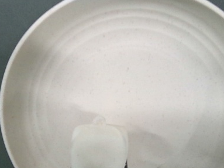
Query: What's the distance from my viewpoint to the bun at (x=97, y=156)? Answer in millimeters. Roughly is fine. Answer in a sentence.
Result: In camera coordinates, the bun at (x=97, y=156) has a depth of 127 millimeters.
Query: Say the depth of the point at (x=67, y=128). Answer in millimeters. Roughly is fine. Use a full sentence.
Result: The camera's distance to the point at (x=67, y=128) comes out to 190 millimeters.
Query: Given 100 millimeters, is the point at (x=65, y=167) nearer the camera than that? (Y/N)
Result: N
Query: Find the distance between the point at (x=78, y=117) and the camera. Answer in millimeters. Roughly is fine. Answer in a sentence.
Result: From where the picture was taken, the point at (x=78, y=117) is about 192 millimeters away.
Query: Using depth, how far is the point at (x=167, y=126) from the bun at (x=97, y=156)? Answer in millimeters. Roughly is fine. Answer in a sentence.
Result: In the real scene, the point at (x=167, y=126) and the bun at (x=97, y=156) are separated by 80 millimeters, point to point.
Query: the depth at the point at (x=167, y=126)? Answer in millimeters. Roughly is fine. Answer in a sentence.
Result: The camera is separated from the point at (x=167, y=126) by 185 millimeters.
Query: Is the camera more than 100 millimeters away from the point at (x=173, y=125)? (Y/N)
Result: Y
